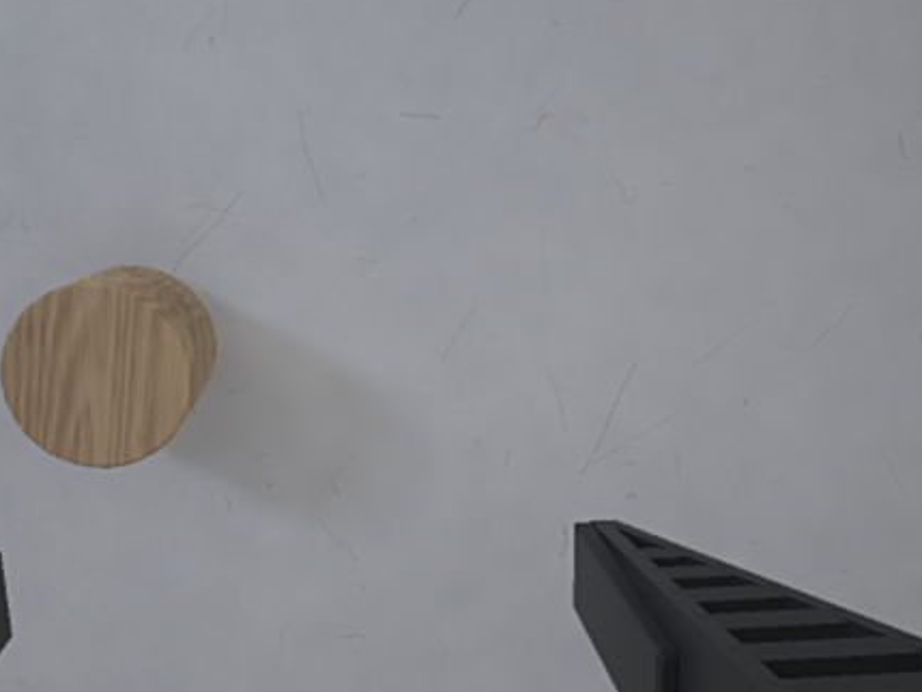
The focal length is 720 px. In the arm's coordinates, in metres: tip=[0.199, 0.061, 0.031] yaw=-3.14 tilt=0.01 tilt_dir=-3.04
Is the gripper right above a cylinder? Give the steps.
Cylinder: pixel (108, 366)
Going straight down, the gripper lands at: (320, 351)
Error right in the picture ≈ -0.055 m
Error up in the picture ≈ 0.008 m (measured parallel to the ground, though from here the point appears below the landing spot)
Picture right, in the arm's axes = (cos(yaw), sin(yaw)) = (cos(-3.14), sin(-3.14)) = (-1.000, -0.002)
Picture up, in the arm's axes = (-sin(yaw), cos(yaw)) = (0.002, -1.000)
Move = error right × picture right + error up × picture up = -0.055 × (-1.000, -0.002) + 0.008 × (0.002, -1.000) = (0.055, -0.008) m
Goal = tip + move = (0.199, 0.061) + (0.055, -0.008) = (0.254, 0.053) m
Distance to move = √(0.055² + (-0.008)²) = 0.056 m
Lined up (within 0.02 m)? 0.056 ≥ 0.02, so no
